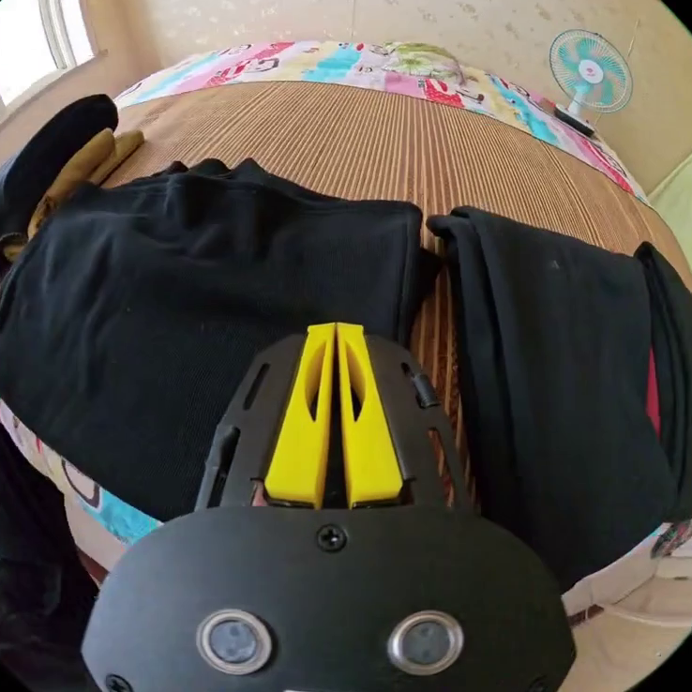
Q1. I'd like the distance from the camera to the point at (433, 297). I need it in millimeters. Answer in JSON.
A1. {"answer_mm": 243}

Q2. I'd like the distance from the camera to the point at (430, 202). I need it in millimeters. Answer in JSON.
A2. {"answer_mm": 302}

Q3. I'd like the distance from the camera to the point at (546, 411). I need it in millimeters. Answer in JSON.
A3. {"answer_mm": 171}

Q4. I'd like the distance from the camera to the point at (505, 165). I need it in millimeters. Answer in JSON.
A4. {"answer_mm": 374}

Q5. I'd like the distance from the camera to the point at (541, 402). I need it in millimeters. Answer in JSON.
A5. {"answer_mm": 173}

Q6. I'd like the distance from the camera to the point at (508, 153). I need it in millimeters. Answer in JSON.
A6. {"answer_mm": 397}

